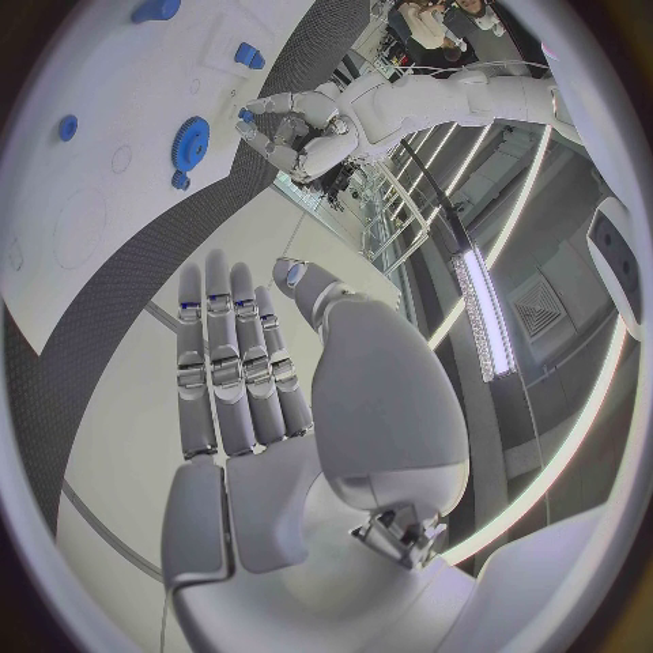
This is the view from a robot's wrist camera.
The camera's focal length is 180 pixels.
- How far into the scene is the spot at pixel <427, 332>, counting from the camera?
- around 2.167 metres
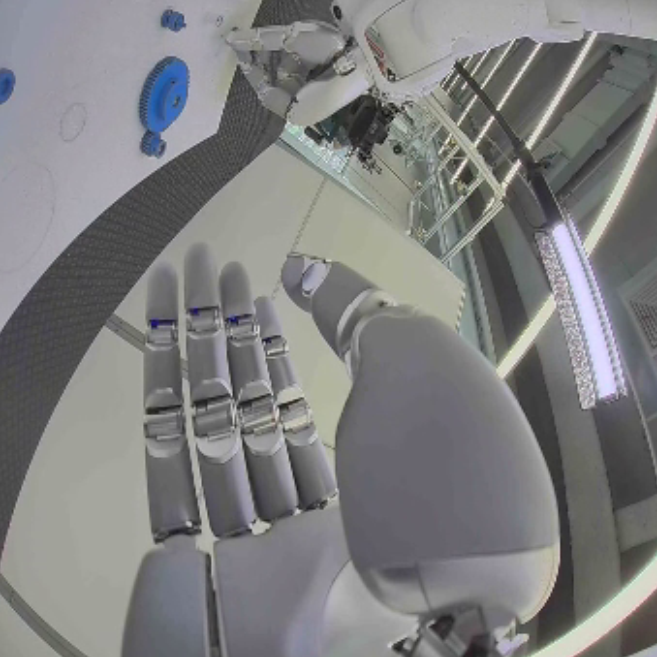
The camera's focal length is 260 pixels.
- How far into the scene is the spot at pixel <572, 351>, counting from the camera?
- around 0.402 metres
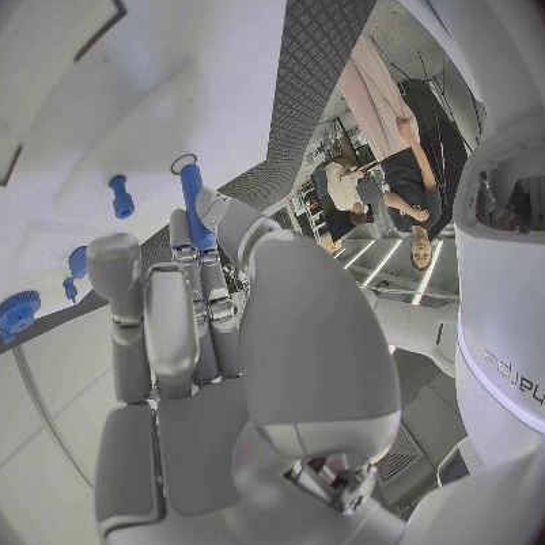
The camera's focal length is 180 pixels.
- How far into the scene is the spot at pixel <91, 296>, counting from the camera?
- around 0.230 metres
